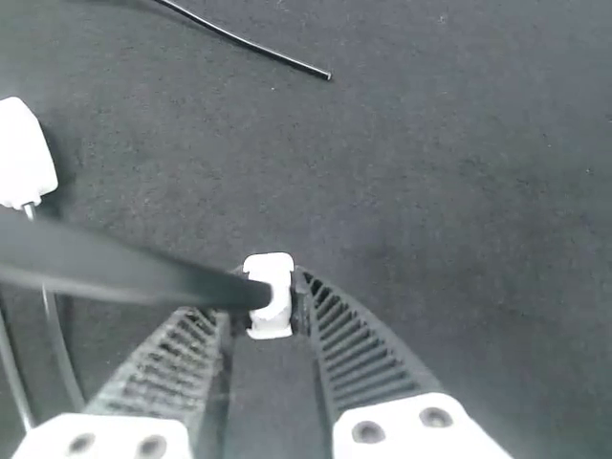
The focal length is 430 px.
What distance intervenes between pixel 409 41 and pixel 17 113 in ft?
0.712

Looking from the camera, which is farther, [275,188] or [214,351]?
[275,188]

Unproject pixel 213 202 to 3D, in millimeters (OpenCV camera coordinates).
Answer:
(-45, -11, 224)

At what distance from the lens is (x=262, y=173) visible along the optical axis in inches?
9.06

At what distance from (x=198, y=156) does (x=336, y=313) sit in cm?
14.9

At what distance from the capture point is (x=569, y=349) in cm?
20.8

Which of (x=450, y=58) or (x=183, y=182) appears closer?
(x=183, y=182)

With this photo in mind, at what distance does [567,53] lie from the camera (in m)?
0.263

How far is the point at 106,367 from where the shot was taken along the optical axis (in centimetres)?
19.6

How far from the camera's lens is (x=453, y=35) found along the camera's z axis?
26.4 centimetres

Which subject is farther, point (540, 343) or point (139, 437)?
point (540, 343)

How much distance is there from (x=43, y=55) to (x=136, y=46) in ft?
0.170

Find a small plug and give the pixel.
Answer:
(268, 277)

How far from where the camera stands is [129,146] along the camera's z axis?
0.231 metres

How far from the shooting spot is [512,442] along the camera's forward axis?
0.194 m

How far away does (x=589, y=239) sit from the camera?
22.6cm

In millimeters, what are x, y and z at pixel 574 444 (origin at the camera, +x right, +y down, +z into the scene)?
(123, 100, 195)
